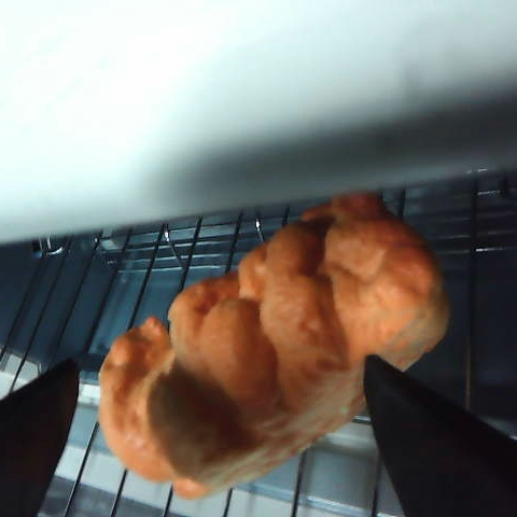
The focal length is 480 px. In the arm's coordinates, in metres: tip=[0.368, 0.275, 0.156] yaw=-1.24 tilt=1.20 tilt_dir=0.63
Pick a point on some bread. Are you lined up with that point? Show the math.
Bread: pixel (277, 345)
Where the gripper would land, going straight down: (224, 373)
Offset right in the image: about 0.014 m
Offset up in the image: about 0.005 m
Image right, in the arm's axes = (cos(yaw), sin(yaw)) = (cos(-1.24), sin(-1.24)) = (0.325, -0.946)
Image up, in the arm's axes = (-sin(yaw), cos(yaw)) = (0.946, 0.325)
Move = offset right * image right + offset up * image up = 0.014 * (0.325, -0.946) + 0.005 * (0.946, 0.325) = (0.009, -0.012) m
Target = tip + move = (0.368, 0.275) + (0.009, -0.012) = (0.377, 0.263) m
Distance to move = sqrt(0.009^2 + (-0.012)^2) = 0.015 m
Lined up (within 0.02 m)? 0.015 < 0.02, so yes
